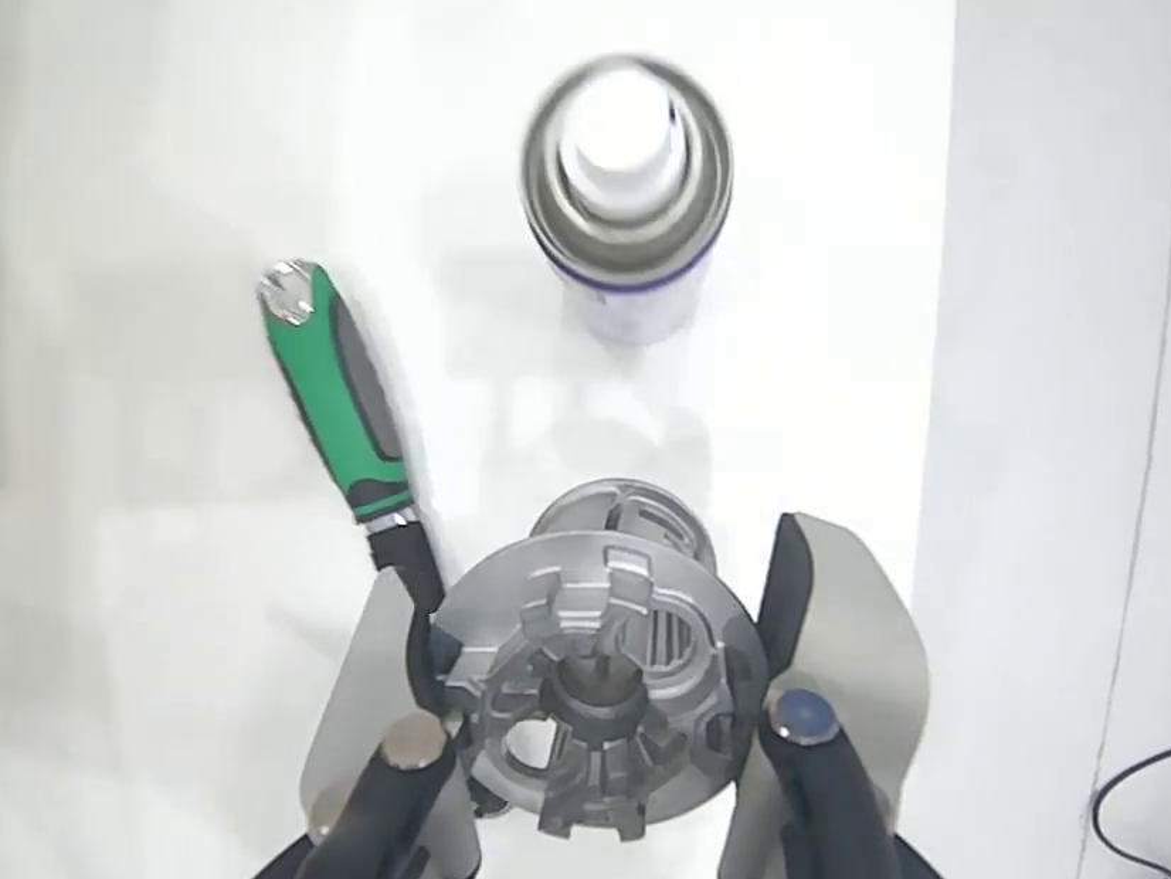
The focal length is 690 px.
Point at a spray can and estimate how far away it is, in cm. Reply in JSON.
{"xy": [625, 206], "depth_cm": 13.0}
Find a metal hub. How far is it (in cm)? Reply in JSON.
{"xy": [584, 699], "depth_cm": 11.2}
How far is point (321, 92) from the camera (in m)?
0.230
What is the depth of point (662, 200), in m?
0.131
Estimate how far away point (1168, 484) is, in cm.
82.9
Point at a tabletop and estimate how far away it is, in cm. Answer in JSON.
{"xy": [162, 6], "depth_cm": 22.7}
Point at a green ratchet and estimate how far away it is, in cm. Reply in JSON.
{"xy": [332, 400], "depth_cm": 22.2}
